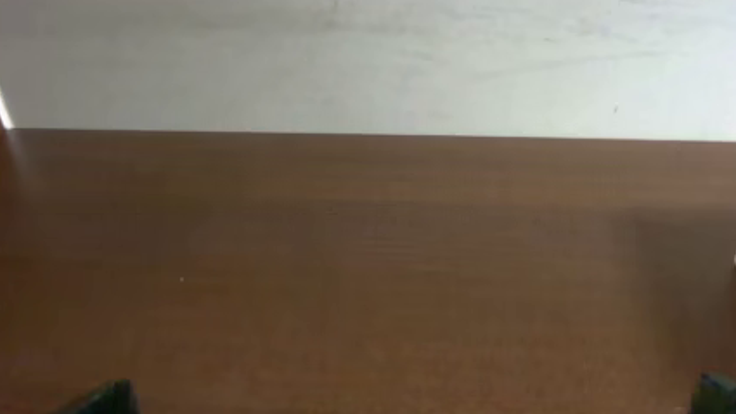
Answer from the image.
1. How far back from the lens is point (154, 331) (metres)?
approx. 0.371 metres
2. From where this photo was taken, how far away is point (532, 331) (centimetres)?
approx. 34.4 centimetres
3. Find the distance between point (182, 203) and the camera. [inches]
approx. 20.6 inches
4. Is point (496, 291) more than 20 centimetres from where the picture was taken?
yes
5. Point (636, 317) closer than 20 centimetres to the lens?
no
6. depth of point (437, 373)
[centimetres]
approx. 32.0 centimetres
